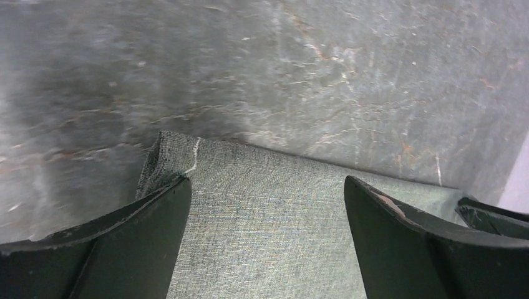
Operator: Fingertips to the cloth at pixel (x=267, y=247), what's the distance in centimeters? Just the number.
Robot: 7.6
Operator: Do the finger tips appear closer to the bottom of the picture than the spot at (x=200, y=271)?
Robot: no
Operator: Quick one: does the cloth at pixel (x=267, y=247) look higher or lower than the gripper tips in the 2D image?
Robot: lower
